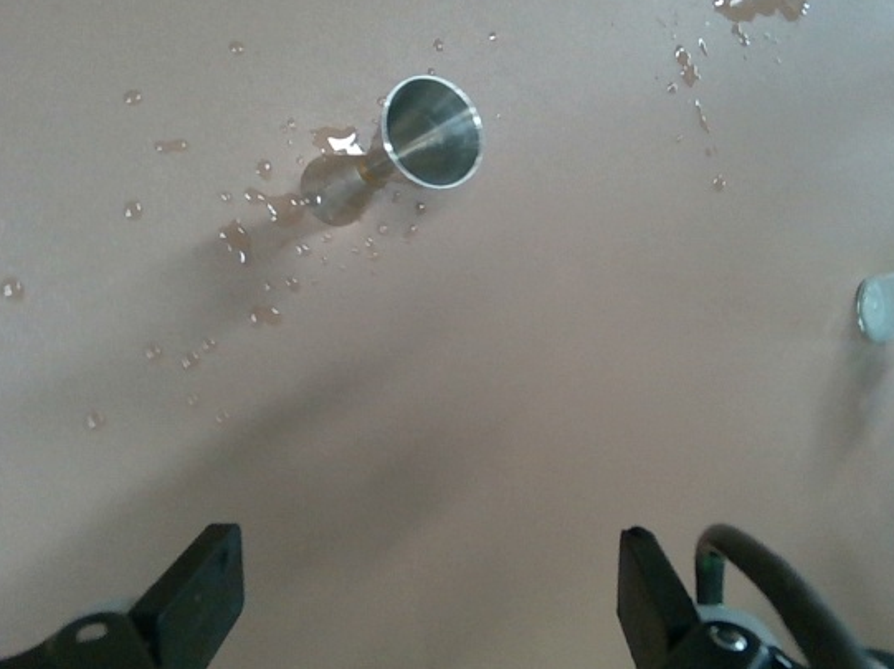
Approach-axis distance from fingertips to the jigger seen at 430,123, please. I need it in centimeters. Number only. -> 13.5
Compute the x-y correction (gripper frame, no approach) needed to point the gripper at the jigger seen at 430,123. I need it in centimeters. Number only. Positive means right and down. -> -0.8, -13.9
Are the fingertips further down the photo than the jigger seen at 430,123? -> yes
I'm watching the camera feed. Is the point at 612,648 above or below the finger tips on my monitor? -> below
